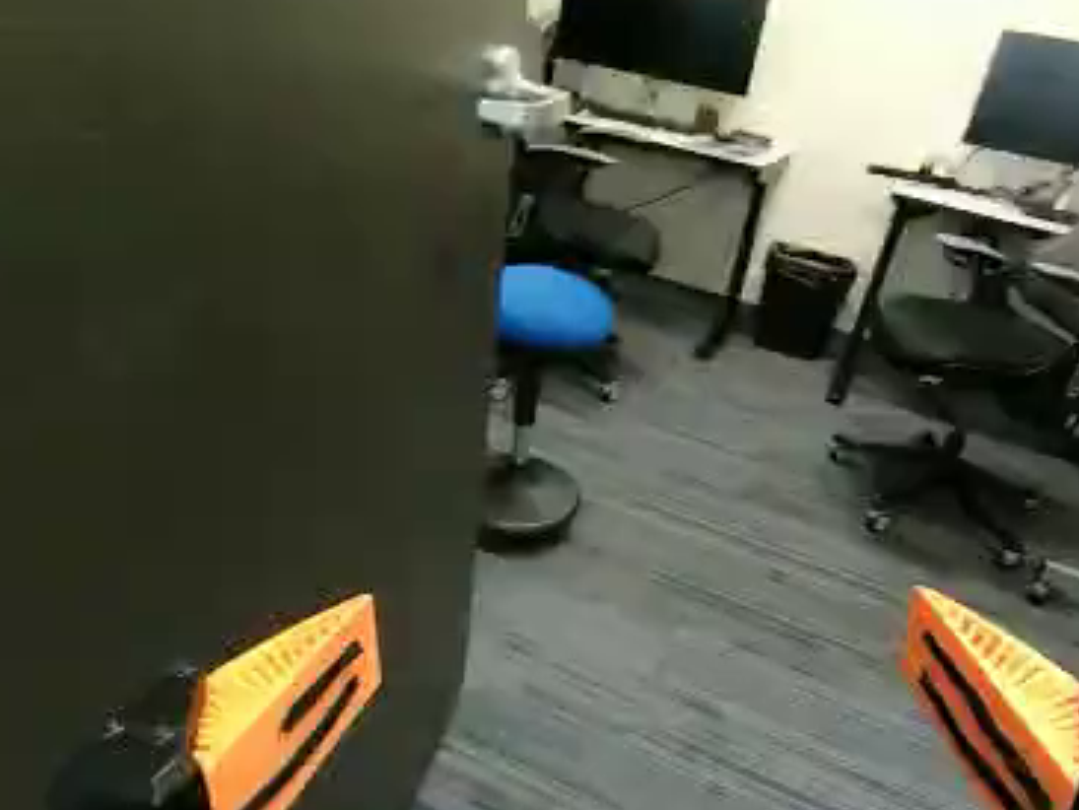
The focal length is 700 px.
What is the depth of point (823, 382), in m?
2.822
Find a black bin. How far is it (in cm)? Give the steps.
Position in the image: (808, 282)
Opposite edges: (765, 291), (838, 313)
Size in the image = sqrt((838 - 765)**2 + (313 - 291)**2) = 76 px
True size ~ 31.7 cm
Distance = focal length * true size / size in the image = 700 * 31.7 / 76 = 292.0 cm
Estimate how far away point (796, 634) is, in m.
1.540
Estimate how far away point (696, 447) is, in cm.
217.2
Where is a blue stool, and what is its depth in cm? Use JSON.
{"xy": [557, 317], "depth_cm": 135.0}
